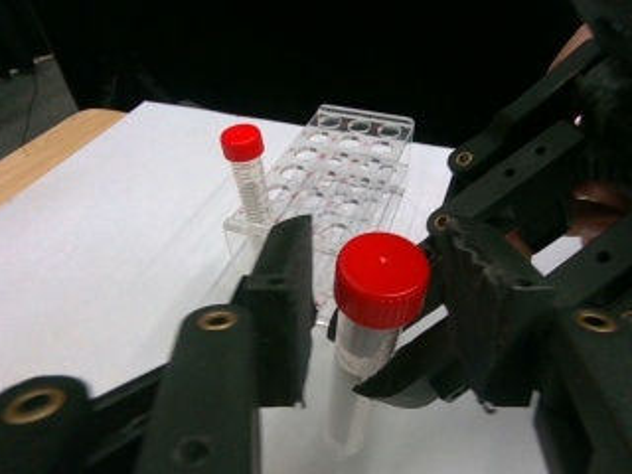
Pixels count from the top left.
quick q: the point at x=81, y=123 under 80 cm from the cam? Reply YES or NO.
YES

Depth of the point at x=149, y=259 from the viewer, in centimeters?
33.4 cm

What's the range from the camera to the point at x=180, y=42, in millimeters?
1207 mm

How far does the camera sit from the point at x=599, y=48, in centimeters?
11.8 cm

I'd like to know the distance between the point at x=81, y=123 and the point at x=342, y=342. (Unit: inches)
21.3 in

